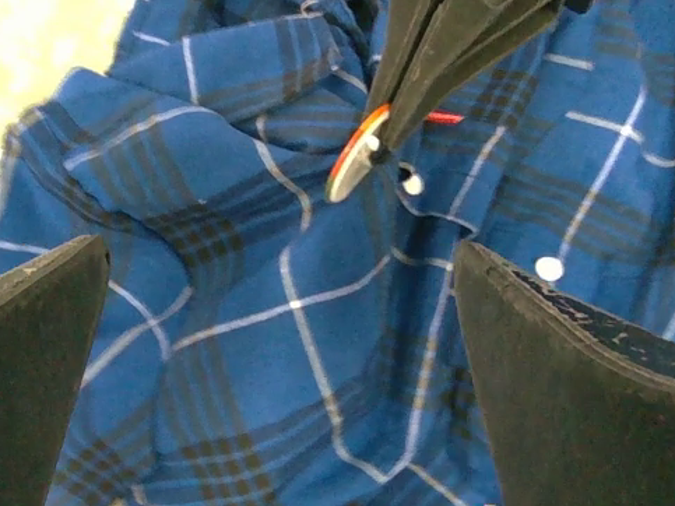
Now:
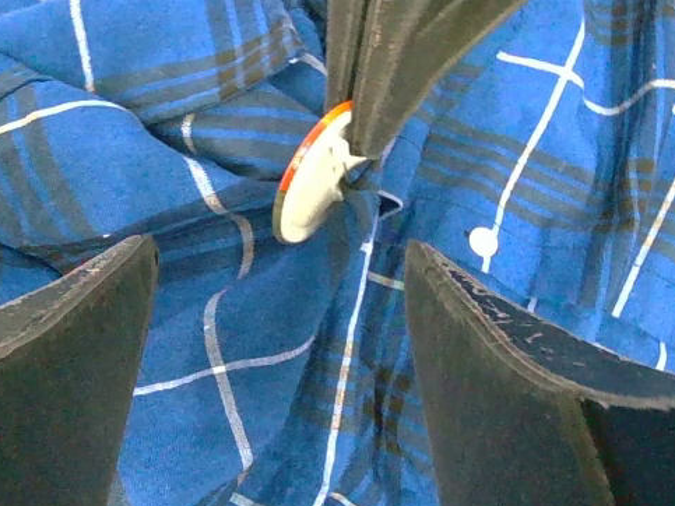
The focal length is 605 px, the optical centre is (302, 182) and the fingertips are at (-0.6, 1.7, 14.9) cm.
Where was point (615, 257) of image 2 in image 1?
[664, 289]
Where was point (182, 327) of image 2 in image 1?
[266, 272]
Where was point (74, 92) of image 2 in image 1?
[183, 104]
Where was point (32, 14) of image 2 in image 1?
[158, 55]
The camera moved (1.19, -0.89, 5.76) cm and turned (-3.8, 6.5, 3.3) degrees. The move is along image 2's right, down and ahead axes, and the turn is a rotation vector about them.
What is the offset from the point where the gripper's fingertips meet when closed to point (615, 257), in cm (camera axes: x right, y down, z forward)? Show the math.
In image 1: (664, 289)
Lens distortion: small
With the camera's turn undone = (664, 289) rotated by (3.8, -6.5, -3.3) degrees = (578, 225)
Disparity in x = 578 − 615 = -37 px
Pixels from centre = 578 − 302 = 276 px
Depth = (focal length × move right − pixels from centre × move ahead) ÷ disparity = (605 × 1.19 − 276 × 5.76) ÷ (-37) = (719.95 − 1589.76) ÷ (-37) = -869.81 ÷ (-37) = 23.5 cm
Right of the camera ≈ 12.3 cm
Down from the camera ≈ 3.0 cm
Offset = (right, down, depth) − fingertips = (12.3, 3.0, 23.5) − (-0.6, 1.7, 14.9) = (12.9, 1.3, 8.6) cm
Between the fingers? no
